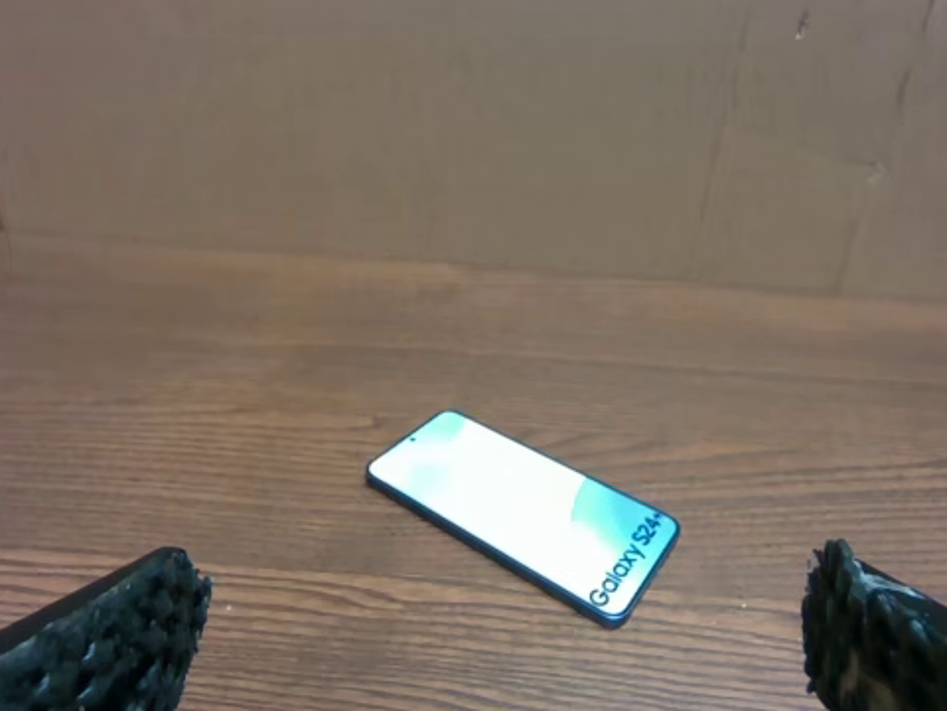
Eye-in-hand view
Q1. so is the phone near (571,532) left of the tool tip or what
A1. no

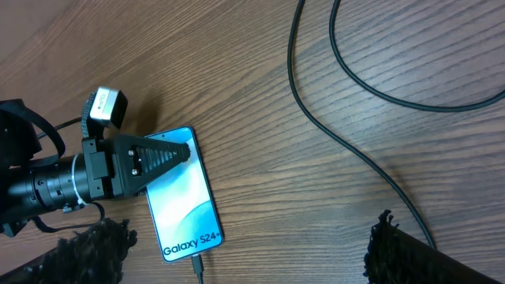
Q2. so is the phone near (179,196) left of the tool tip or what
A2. yes

